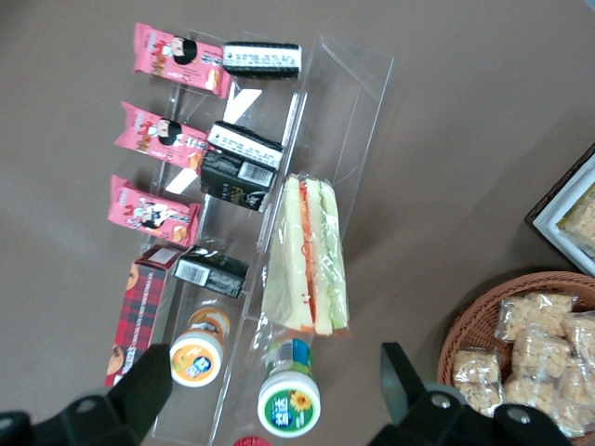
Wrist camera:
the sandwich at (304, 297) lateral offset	Right: 0.011 metres
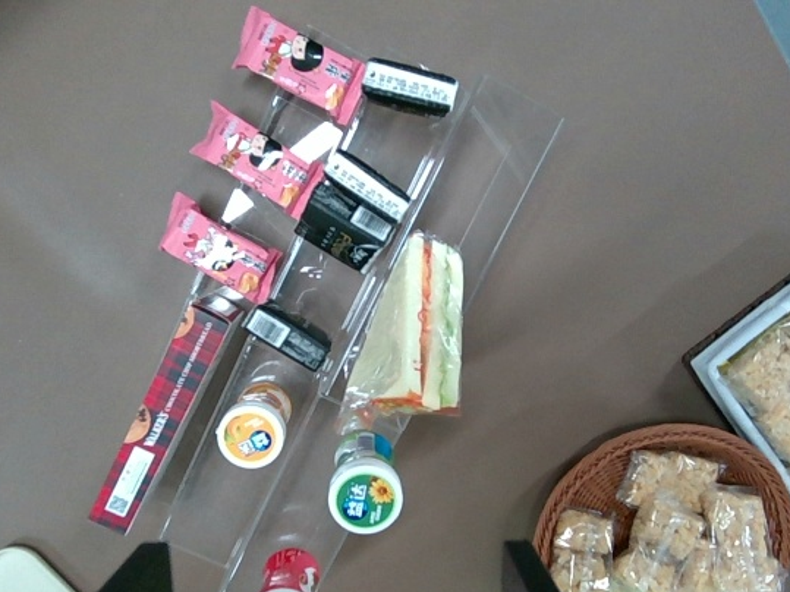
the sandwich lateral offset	Right: 0.029 metres
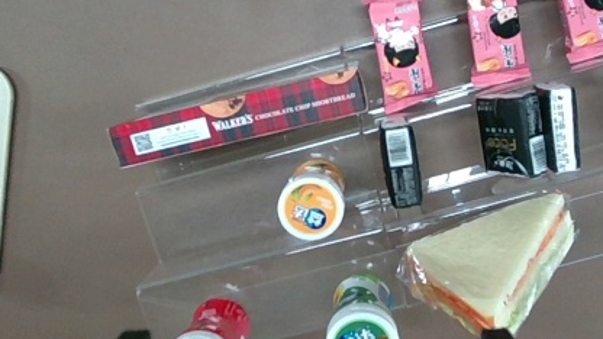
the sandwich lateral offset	Right: 0.101 metres
